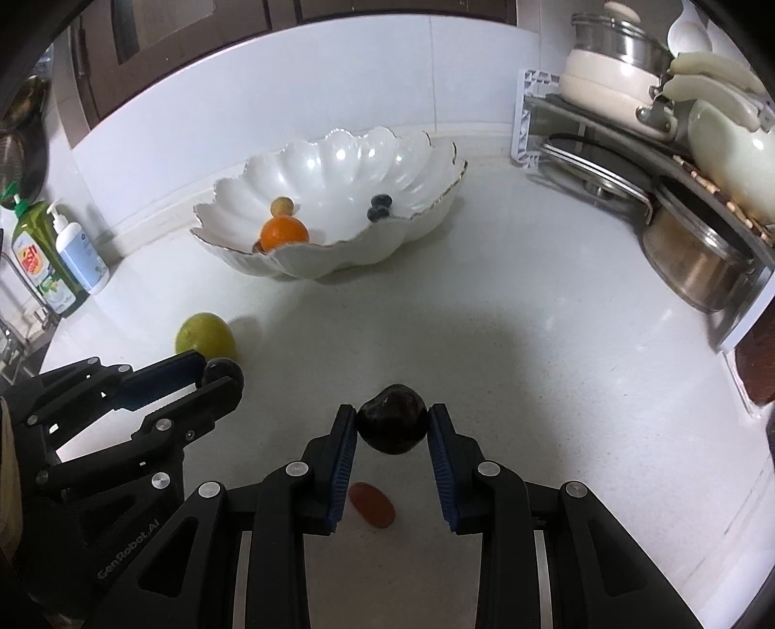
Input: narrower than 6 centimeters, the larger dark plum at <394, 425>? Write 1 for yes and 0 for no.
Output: 1
